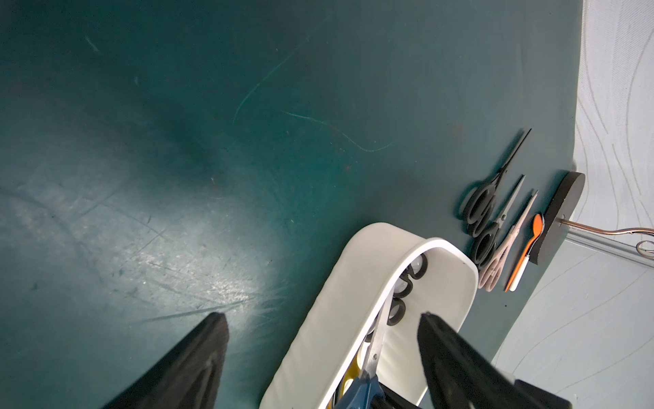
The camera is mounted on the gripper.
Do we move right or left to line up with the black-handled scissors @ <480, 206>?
Right.
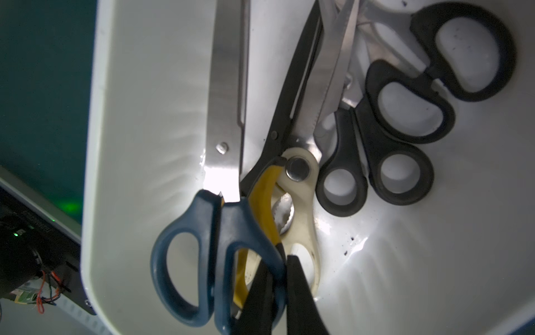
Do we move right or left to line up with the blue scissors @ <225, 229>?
Left.
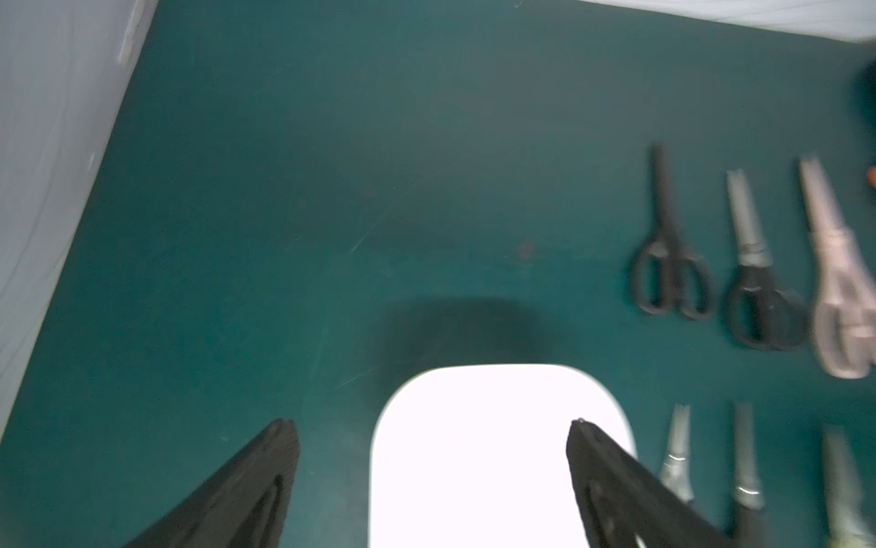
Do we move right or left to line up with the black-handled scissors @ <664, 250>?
Right.
